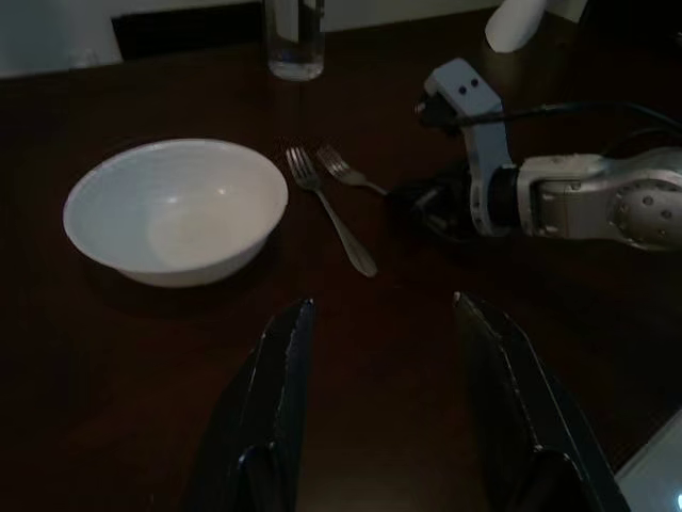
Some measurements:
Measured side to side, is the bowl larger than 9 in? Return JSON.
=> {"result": false}
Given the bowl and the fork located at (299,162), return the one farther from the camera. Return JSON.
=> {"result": "fork"}
